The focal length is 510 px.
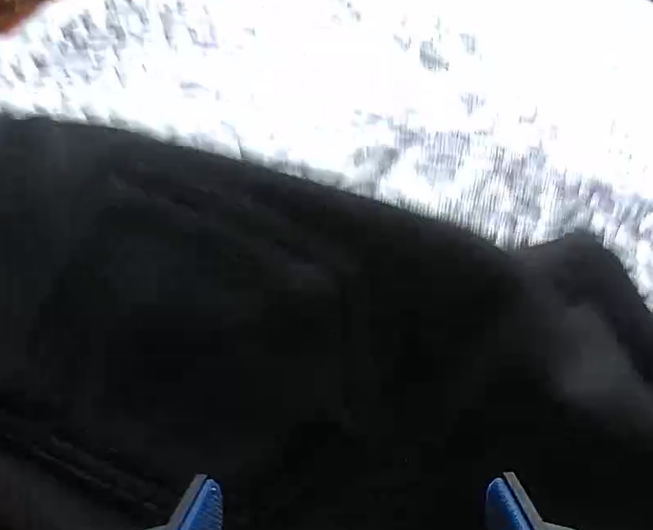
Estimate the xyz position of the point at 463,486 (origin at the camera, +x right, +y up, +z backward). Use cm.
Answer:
(4.5, -7.2, -14.9)

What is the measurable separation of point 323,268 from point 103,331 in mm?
77

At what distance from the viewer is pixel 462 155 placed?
28.4 cm

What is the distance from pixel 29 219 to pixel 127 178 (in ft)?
0.136

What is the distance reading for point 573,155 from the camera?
1.017 ft

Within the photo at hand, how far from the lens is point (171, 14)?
39.2 centimetres

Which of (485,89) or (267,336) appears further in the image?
(485,89)

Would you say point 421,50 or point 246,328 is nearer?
point 246,328

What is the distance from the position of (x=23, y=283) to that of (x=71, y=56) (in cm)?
26.9

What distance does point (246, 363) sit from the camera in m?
0.157

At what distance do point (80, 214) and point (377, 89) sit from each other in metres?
0.218

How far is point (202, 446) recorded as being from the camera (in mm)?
146

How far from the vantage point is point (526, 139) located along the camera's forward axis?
1.013 feet

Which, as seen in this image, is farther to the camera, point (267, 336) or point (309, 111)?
point (309, 111)

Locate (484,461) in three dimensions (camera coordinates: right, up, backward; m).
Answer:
(0.052, -0.064, -0.152)

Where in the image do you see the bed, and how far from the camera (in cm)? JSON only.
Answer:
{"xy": [437, 63], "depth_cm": 36.3}

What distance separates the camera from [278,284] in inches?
6.49

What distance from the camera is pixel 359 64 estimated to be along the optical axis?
0.346 m
